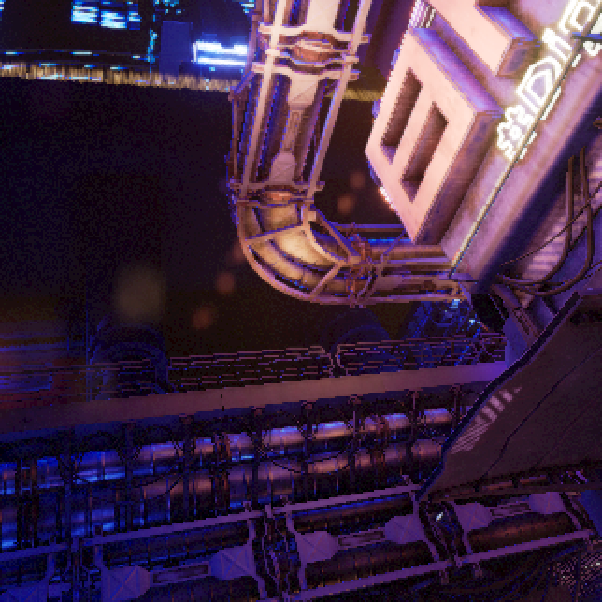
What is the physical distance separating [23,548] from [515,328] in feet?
43.9

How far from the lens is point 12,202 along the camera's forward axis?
6855 cm

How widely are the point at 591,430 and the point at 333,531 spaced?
13074mm

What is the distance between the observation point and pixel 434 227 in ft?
41.0

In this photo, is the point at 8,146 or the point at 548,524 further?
the point at 8,146

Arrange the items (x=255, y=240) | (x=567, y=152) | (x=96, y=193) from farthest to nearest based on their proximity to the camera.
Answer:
(x=96, y=193)
(x=255, y=240)
(x=567, y=152)

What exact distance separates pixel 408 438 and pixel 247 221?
28.1 ft

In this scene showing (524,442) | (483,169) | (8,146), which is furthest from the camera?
(8,146)

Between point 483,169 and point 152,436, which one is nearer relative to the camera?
point 483,169

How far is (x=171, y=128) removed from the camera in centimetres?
6909

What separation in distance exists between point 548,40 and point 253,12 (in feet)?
29.5

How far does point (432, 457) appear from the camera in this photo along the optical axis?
66.0 feet

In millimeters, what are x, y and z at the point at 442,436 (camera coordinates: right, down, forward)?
(4550, 4213, 20019)

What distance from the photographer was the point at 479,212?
11.6 m

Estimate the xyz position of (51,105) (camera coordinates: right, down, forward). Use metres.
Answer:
(-28.68, -22.67, 66.33)

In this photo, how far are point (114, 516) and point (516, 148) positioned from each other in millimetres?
13845

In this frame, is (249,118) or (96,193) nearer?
(249,118)

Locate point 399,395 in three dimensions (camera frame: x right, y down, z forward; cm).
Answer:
(304, 278, 1906)

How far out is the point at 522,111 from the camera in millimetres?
10067

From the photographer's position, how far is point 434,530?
18716mm

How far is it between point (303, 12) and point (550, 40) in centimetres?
739

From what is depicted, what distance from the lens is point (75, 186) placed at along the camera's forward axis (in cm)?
6878

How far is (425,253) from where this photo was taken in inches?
930
